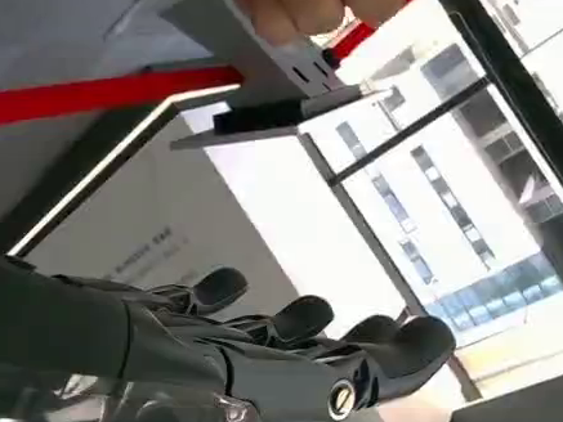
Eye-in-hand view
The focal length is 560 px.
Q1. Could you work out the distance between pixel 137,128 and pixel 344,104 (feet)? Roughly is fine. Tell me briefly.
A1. The actual distance between pixel 137,128 and pixel 344,104 is close to 8ft.

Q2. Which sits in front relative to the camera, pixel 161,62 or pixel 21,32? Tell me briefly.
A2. Between pixel 161,62 and pixel 21,32, the one more in the foreground is pixel 21,32.

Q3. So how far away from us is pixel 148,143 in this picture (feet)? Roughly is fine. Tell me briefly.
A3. From the viewpoint of this photo, pixel 148,143 is 11ft away.

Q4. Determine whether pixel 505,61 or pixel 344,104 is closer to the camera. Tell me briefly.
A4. Between pixel 505,61 and pixel 344,104, the one more in the foreground is pixel 344,104.

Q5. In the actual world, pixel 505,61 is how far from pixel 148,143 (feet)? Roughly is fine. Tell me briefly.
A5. Pixel 505,61 and pixel 148,143 sit about 7ft from each other.

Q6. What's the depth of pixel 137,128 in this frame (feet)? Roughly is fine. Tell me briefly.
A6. The range from the camera to pixel 137,128 is 11ft.

